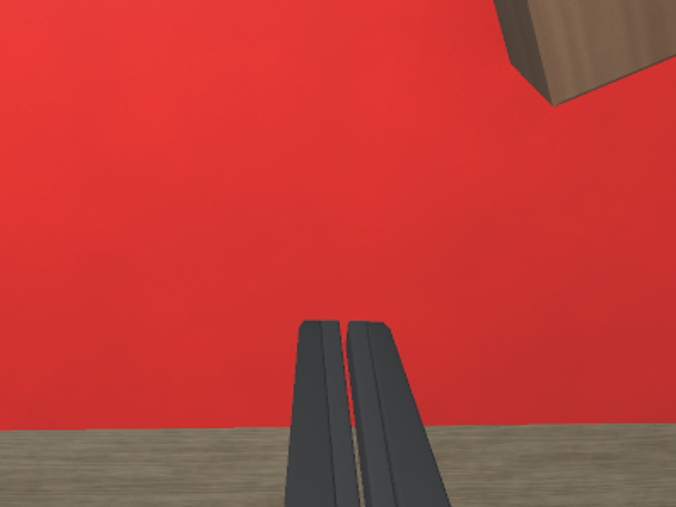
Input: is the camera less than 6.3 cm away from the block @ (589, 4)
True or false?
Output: False
